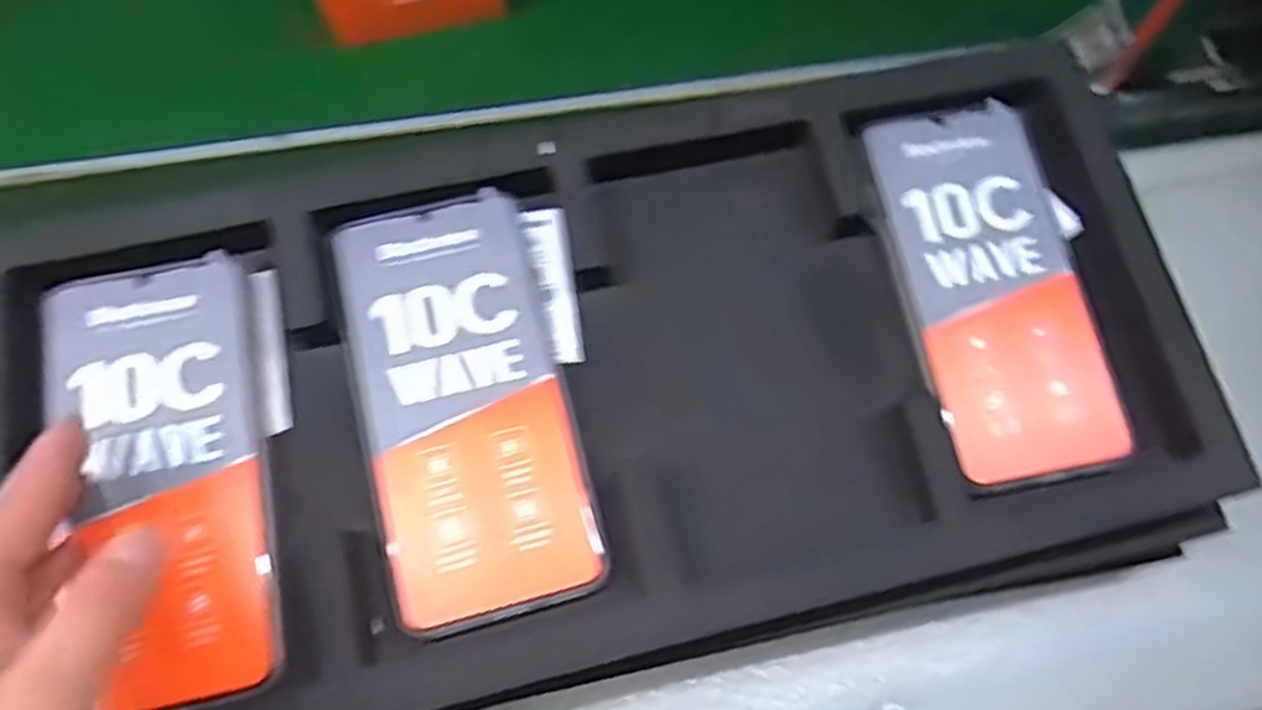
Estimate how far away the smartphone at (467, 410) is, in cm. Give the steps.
Opposite edges: (416, 209), (510, 615)
Physical span across the line of sight ~ 16.6 cm
Apparent span = sqrt((510 - 416)**2 + (615 - 209)**2) = 417 px
Focal length ~ 840 px
Distance from the camera = focal length * physical span / apparent span = 840 * 16.6 / 417 = 33.4 cm
